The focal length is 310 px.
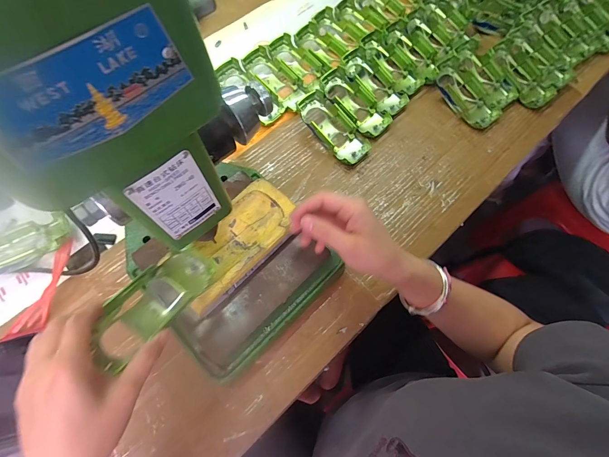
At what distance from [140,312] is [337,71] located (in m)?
0.460

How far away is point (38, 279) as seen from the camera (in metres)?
0.423

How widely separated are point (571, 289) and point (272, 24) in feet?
2.721

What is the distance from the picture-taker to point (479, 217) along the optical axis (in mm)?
1124

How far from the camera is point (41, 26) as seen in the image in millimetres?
88

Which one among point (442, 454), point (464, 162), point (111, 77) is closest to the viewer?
point (111, 77)

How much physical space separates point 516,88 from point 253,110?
494 millimetres

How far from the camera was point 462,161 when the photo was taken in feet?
1.576

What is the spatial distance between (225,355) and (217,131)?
0.787 feet

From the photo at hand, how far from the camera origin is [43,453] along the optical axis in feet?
0.673

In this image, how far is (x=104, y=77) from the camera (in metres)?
0.106

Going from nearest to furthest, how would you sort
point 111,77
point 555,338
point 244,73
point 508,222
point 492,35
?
point 111,77 → point 555,338 → point 244,73 → point 492,35 → point 508,222

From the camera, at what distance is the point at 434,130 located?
0.505 m

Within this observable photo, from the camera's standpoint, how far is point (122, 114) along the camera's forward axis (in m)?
0.118

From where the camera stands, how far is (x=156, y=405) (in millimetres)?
358

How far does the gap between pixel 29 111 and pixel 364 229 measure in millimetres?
251

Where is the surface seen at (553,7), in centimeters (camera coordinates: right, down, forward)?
(47.8, -42.4, 58.6)

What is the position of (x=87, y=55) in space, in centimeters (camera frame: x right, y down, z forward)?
(-7.0, -5.6, 9.8)

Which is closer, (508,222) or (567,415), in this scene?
(567,415)

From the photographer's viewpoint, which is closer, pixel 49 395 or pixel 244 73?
pixel 49 395

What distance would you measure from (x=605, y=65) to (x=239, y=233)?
75.2 cm

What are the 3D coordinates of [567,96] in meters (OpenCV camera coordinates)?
(0.455, -0.227, 0.528)

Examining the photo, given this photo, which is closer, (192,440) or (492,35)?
(192,440)
